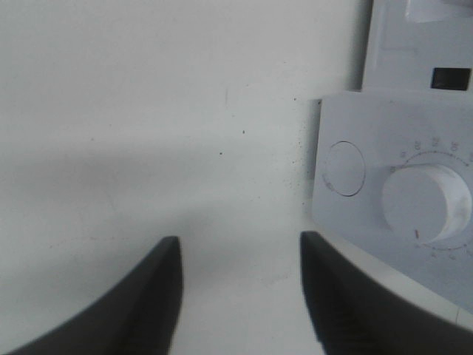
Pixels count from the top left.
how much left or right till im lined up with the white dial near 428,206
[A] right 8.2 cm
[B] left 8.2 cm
[A]
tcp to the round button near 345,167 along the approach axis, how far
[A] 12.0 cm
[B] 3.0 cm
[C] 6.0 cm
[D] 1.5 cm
[A]
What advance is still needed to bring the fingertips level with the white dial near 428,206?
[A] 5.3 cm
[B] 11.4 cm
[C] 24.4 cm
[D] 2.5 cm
[A]
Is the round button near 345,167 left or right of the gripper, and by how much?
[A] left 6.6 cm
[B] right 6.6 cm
[B]
